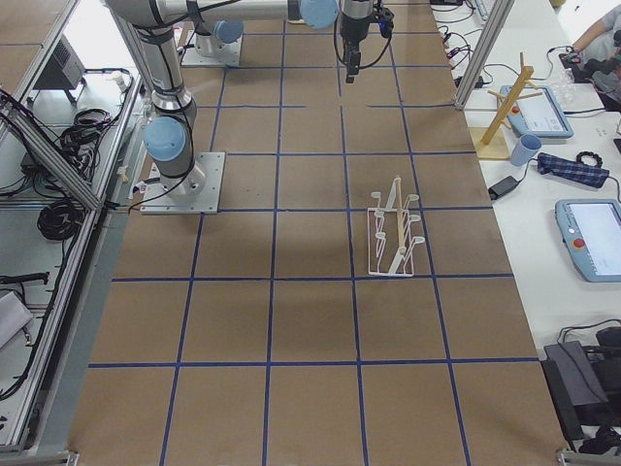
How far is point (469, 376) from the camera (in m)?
0.925
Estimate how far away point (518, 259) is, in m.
1.170
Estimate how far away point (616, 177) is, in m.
1.330
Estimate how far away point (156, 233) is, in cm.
114.0
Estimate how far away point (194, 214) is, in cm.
117.8
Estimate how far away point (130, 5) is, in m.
0.693
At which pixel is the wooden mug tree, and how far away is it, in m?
(490, 142), 1.397 m
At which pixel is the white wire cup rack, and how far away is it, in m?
(391, 243), 1.109 m
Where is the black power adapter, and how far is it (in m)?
(508, 183), 1.294 m
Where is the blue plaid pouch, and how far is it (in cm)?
(587, 169), 129.6 cm
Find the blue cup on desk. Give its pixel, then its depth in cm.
(528, 145), 130.6 cm
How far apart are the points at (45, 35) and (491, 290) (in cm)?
209.9
